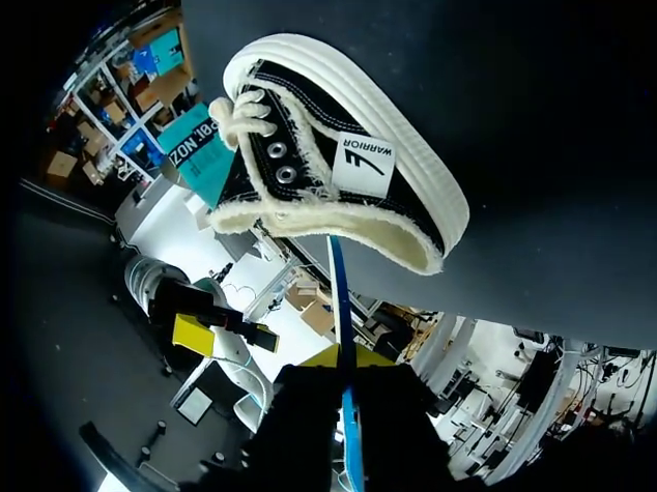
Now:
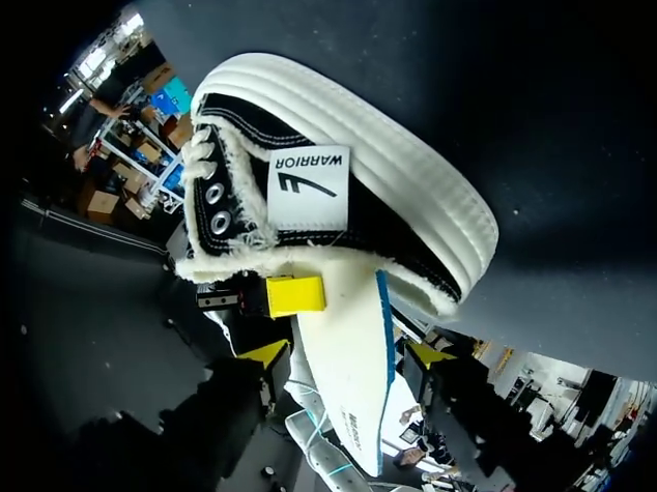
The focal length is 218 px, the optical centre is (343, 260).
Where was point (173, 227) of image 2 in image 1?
[124, 195]
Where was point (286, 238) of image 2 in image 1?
[345, 196]
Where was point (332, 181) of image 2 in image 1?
[383, 165]
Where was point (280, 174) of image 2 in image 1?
[346, 150]
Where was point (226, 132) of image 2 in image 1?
[289, 101]
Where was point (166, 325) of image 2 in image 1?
[110, 301]
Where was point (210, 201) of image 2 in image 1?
[273, 155]
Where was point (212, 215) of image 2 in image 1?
[277, 168]
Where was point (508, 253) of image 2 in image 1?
[474, 234]
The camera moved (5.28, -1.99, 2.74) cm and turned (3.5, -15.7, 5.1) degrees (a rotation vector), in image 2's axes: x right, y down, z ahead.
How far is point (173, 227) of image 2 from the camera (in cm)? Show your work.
Match in image 1: (124, 195)
Lens distortion: too large to triangulate
Depth ≈ 294.9 cm
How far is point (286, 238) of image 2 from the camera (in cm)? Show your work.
Match in image 1: (345, 196)
Lens distortion: small
With the camera's turn undone = (345, 196) rotated by (-3.5, 15.7, -5.1) degrees = (400, 206)
Shift in x = 400 − 286 = 114 px
Pixels from centre = 400 − 343 = 57 px
Depth = (focal length × move right − pixels from centre × move ahead) / shift = (218 × 5.28 − 57 × 2.74) / 114 = (1151.04 − 156.18) / 114 = 994.86 / 114 = 8.7 cm
